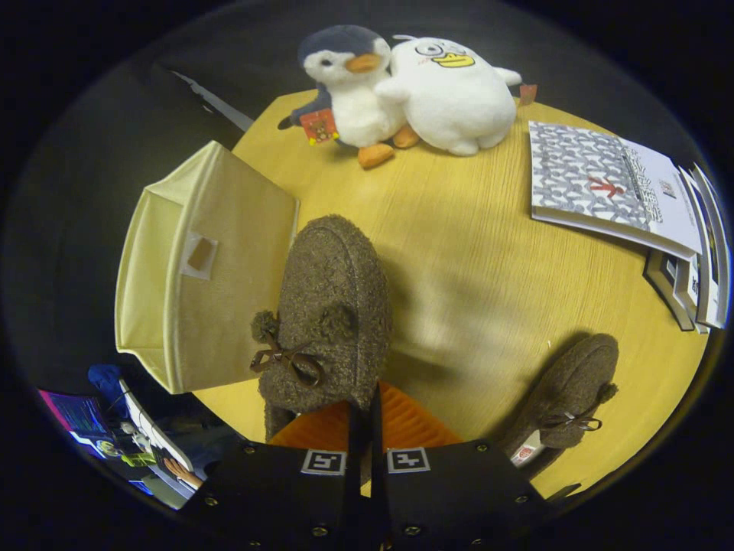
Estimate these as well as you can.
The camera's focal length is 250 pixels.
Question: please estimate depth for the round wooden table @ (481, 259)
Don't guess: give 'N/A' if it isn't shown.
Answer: Approx. 9.9 in.

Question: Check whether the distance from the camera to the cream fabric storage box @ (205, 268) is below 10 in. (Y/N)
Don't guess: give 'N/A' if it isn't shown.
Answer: Y.

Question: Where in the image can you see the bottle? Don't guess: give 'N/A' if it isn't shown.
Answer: N/A

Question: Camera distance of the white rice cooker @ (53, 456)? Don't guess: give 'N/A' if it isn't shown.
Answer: N/A

